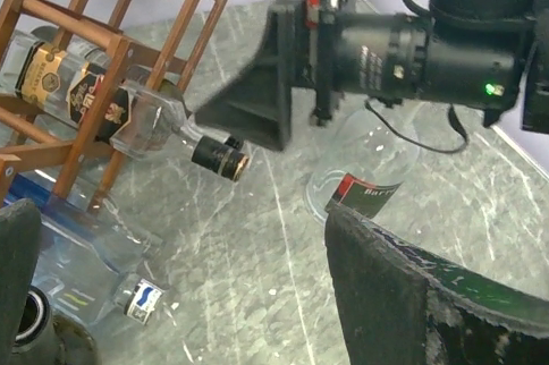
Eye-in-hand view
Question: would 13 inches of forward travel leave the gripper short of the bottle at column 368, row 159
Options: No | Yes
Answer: No

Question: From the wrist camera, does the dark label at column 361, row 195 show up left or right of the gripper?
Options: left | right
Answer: right

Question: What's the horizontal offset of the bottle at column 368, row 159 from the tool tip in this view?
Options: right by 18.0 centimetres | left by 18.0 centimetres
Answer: right by 18.0 centimetres

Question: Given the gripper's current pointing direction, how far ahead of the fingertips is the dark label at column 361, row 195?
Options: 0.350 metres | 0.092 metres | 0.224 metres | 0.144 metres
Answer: 0.224 metres

